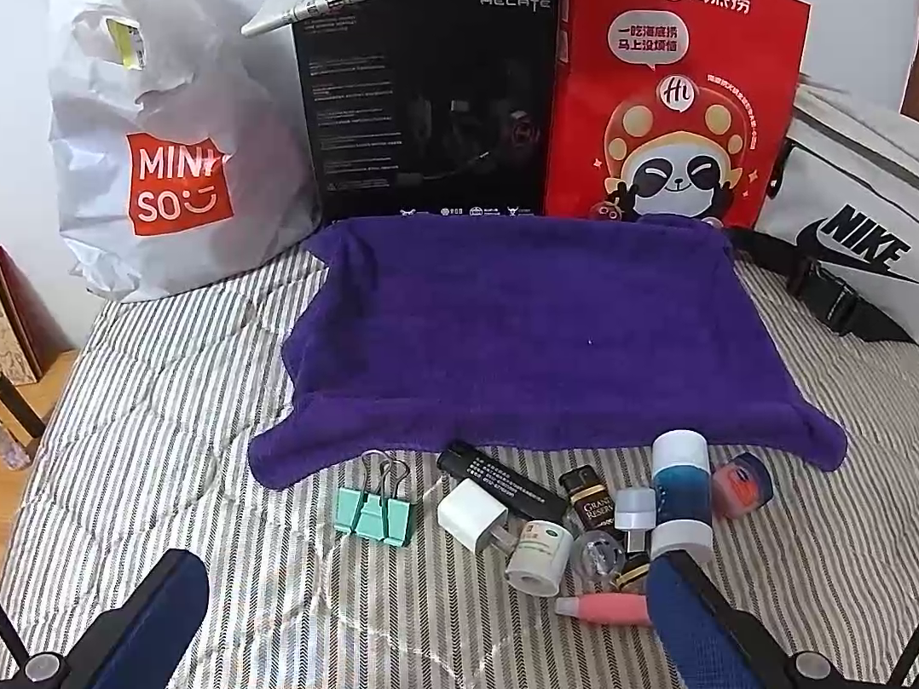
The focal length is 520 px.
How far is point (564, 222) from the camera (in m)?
0.420
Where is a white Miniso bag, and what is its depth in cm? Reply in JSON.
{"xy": [165, 154], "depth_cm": 32.2}
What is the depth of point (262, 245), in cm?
43.5
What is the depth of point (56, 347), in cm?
66.4
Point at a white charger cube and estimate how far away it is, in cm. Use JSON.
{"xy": [471, 513], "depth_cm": 27.0}
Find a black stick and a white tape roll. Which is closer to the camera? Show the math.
Black stick: pixel (502, 482), depth ≈ 29.5 cm
White tape roll: pixel (540, 559), depth ≈ 24.9 cm
Depths: 24.9 < 29.5
Closer: white tape roll
